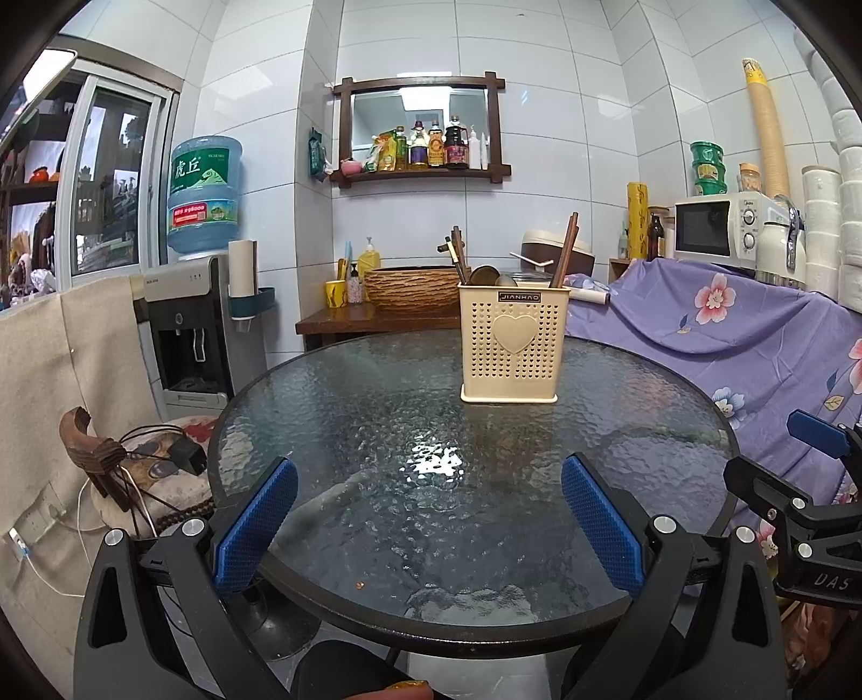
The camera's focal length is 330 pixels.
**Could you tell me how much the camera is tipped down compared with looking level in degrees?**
17

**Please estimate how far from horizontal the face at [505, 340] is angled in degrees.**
85

